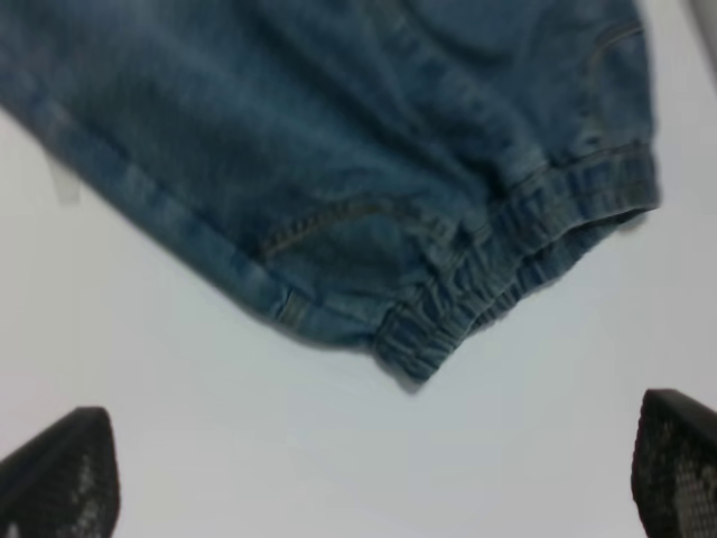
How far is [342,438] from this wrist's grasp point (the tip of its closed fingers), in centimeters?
25.8

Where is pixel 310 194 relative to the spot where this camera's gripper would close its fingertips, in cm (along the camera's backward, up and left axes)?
(-20.4, 6.6, 2.7)

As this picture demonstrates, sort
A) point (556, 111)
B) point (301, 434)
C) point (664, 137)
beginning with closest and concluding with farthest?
point (301, 434) < point (556, 111) < point (664, 137)

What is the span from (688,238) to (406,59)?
0.925ft

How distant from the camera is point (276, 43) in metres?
0.341

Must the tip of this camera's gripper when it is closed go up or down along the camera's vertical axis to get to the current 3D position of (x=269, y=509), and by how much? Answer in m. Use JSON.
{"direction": "down", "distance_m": 0.092}

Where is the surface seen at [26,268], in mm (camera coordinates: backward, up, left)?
(-296, 1, 144)

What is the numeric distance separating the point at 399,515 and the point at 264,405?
0.108 metres

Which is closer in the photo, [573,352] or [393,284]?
[393,284]

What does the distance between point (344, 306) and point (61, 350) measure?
0.443ft

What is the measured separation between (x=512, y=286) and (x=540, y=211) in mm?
47

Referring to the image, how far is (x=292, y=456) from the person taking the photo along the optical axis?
1.169 ft

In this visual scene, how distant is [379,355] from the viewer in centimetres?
38.1

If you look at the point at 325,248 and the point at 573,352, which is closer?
the point at 325,248

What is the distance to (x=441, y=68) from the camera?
0.381m

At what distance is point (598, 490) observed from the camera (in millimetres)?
471

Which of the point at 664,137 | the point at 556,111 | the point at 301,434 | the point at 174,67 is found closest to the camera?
the point at 174,67

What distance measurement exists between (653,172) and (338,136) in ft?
0.753

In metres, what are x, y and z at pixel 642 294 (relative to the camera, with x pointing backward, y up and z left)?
(-0.493, -0.018, -0.201)

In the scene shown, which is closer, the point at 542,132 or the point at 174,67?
the point at 174,67

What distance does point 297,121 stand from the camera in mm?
331

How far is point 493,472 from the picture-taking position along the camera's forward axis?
423 millimetres

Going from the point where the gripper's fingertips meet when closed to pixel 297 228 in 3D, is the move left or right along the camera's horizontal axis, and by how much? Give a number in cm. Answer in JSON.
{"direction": "left", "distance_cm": 3.4}

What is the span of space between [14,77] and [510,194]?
0.844 feet

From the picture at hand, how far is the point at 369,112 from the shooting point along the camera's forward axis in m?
0.355

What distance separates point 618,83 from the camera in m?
0.453

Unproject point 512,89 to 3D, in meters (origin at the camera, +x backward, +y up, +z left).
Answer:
(-0.409, 0.108, -0.090)
